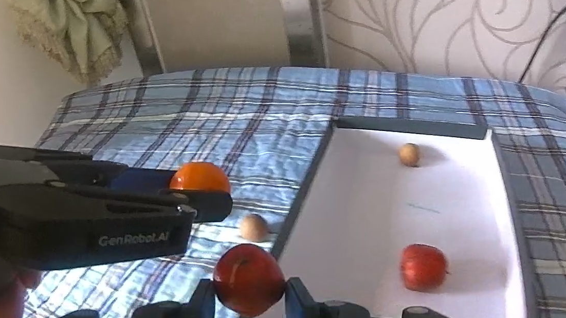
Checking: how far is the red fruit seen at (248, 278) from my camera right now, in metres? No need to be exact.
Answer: 0.13
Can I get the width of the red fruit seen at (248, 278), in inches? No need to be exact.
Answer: 1
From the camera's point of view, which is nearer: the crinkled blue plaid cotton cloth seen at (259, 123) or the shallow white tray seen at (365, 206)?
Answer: shallow white tray
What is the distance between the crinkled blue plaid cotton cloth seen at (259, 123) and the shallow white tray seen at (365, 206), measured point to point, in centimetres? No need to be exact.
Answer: 22
